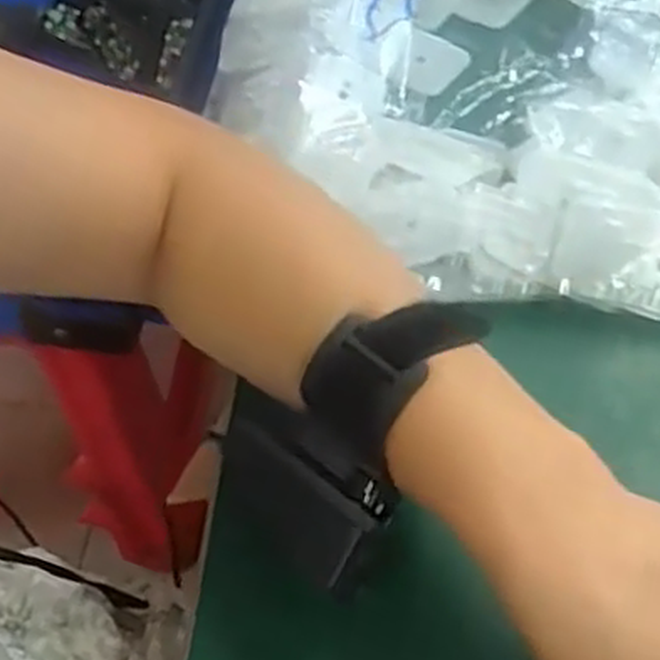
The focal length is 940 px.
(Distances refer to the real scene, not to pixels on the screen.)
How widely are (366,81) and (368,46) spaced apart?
0.018m

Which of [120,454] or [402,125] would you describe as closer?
[402,125]

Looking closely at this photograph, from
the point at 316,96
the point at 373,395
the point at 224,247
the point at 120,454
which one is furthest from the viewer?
the point at 120,454

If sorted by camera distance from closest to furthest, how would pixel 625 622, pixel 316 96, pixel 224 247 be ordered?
pixel 625 622
pixel 224 247
pixel 316 96

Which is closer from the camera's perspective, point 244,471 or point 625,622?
point 625,622

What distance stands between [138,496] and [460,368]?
0.678 m

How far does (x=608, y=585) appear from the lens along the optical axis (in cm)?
26.1

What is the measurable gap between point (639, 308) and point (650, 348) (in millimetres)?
18

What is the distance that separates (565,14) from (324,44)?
0.484 ft

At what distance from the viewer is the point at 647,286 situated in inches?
15.70

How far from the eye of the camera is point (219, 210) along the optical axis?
0.322 metres

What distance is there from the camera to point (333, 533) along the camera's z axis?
0.990ft

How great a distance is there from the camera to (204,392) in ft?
3.521

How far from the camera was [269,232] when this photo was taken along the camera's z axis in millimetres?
323

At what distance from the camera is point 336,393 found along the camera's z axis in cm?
30.5

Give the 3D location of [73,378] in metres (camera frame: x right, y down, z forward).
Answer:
(-0.225, 0.042, 0.835)

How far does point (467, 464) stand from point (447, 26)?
32.5 centimetres

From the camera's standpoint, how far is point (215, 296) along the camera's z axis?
338 mm

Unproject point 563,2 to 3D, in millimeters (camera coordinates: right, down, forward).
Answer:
(134, -188, 524)

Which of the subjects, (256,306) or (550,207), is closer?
(256,306)

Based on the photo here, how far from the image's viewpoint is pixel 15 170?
0.304 meters

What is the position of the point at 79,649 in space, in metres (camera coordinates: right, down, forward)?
(-0.122, 0.156, 0.477)

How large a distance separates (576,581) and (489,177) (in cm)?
22.4
